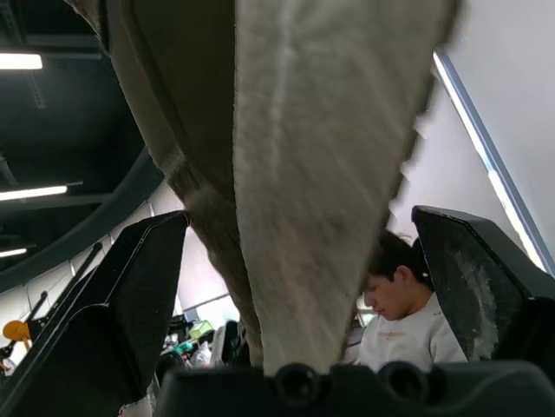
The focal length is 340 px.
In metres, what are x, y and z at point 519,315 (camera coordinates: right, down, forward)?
(0.044, 0.019, 0.062)

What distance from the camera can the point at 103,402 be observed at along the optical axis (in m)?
0.065

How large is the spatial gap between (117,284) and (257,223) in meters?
0.034

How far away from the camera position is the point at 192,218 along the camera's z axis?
0.354 feet

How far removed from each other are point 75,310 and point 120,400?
24 millimetres

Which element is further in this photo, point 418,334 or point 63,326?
point 418,334

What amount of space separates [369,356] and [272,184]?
0.961 meters

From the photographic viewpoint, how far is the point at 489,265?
0.070 metres

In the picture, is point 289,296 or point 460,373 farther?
point 289,296

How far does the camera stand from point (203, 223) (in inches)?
4.22

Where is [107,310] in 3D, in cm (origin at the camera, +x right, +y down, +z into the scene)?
(-3.2, 1.9, 6.2)

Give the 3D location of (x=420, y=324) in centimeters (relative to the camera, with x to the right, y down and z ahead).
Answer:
(35.8, 29.5, 87.0)

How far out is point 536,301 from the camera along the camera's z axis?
0.060 metres

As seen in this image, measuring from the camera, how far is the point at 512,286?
6.3 cm

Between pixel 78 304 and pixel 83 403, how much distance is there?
0.71 inches

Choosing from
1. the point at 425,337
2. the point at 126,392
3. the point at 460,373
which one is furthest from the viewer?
the point at 425,337

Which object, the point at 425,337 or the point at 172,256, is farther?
the point at 425,337

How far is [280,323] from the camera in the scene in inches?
3.70

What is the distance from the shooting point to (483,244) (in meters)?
0.072

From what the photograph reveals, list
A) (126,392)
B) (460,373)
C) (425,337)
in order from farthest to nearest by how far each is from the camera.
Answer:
1. (425,337)
2. (126,392)
3. (460,373)

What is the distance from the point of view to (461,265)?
3.16 inches

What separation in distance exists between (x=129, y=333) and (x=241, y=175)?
0.046 m
